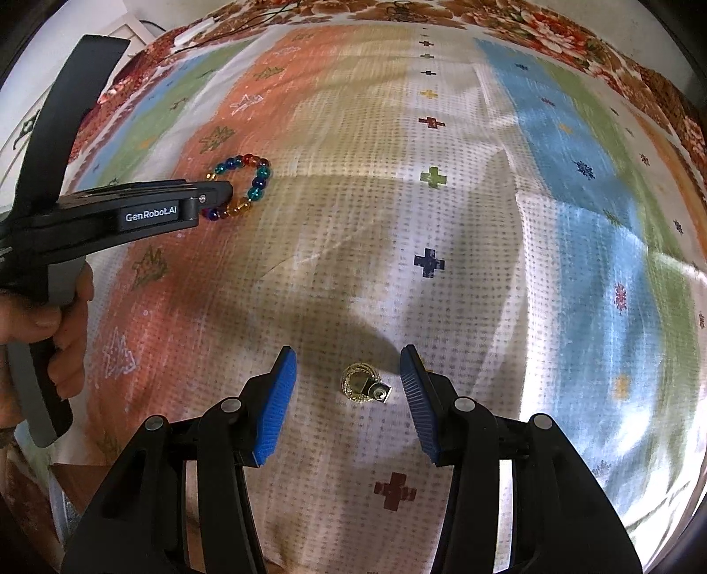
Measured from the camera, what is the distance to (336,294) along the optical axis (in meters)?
0.14

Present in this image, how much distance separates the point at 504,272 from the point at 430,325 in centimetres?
5.0

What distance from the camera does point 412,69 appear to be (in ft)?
0.71

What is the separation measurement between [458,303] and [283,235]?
0.10 meters

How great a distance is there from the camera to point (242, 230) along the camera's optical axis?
159 millimetres

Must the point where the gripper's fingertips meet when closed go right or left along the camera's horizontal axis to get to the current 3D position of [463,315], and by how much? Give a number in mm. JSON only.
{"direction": "right", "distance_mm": 53}

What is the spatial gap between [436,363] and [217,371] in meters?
0.11

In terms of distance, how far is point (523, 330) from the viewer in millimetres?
116

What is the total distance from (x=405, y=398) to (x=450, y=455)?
0.172 ft

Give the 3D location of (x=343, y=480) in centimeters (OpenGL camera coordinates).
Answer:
(-0.4, -9.0, -10.4)

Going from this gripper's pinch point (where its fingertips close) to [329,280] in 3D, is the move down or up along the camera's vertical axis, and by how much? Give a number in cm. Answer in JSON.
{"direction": "up", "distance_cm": 4.1}

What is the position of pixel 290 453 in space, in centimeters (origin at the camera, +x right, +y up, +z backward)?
(-3.0, -7.9, -11.1)

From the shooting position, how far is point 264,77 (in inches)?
9.57

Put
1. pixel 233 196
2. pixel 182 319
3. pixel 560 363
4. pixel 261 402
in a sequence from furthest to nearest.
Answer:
pixel 233 196 > pixel 182 319 > pixel 560 363 > pixel 261 402

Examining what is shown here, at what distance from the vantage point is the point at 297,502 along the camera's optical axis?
101 mm

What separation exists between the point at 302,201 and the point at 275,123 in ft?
0.34

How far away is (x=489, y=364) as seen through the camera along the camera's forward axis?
0.11m

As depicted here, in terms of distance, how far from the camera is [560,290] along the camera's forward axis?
0.12m

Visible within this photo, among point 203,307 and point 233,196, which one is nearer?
point 203,307

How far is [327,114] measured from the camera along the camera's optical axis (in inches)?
7.67

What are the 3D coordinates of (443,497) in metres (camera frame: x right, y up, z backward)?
(0.042, -0.097, -0.093)

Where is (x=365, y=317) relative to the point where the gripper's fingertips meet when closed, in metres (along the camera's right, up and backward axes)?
(0.005, 0.023, -0.002)

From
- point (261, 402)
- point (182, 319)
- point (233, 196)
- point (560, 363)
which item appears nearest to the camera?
point (261, 402)

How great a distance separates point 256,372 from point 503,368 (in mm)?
122

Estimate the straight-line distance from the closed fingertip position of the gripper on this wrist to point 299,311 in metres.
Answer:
0.04

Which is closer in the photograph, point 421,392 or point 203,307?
point 421,392

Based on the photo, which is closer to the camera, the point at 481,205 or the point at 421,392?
the point at 421,392
